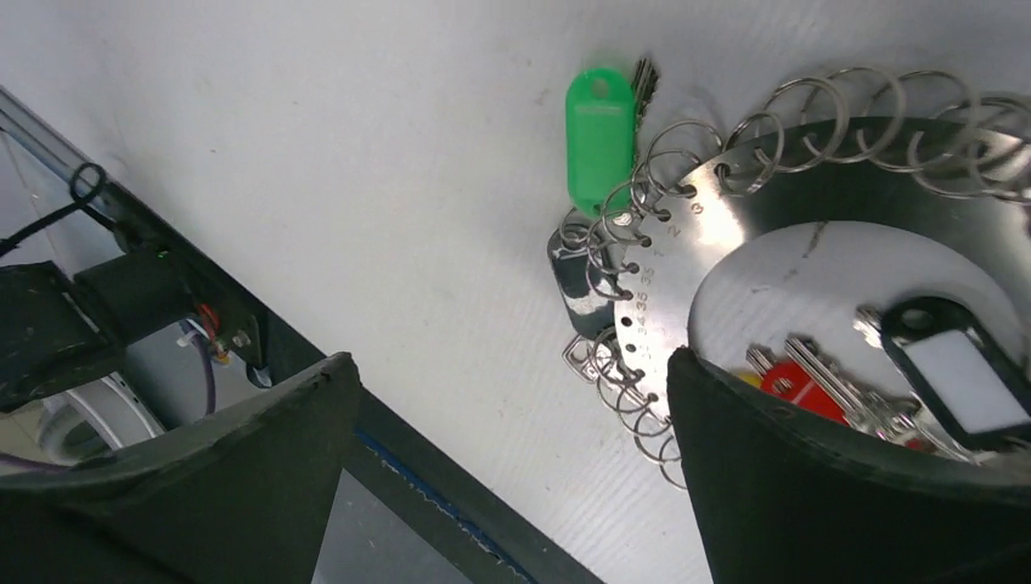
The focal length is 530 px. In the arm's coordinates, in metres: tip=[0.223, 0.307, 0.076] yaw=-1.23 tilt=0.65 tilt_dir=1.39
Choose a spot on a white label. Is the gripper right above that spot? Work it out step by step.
White label: at (946, 358)
Where the gripper would land: (599, 274)
Offset right in the image ≈ 0.101 m
Offset up in the image ≈ 0.007 m (as if seen from straight overhead; perspective puts the point's pixel below the landing spot)
Image right, in the arm's axes = (cos(yaw), sin(yaw)) = (cos(-1.23), sin(-1.23)) = (0.334, -0.942)
Image up, in the arm's axes = (-sin(yaw), cos(yaw)) = (0.942, 0.334)
Move = offset right × image right + offset up × image up = 0.101 × (0.334, -0.942) + 0.007 × (0.942, 0.334) = (0.040, -0.093) m
Goal = tip + move = (0.223, 0.307) + (0.040, -0.093) = (0.263, 0.214) m
Length of the move = √(0.040² + (-0.093)²) = 0.101 m
Lined up (within 0.02 m)? 0.101 ≥ 0.02, so no
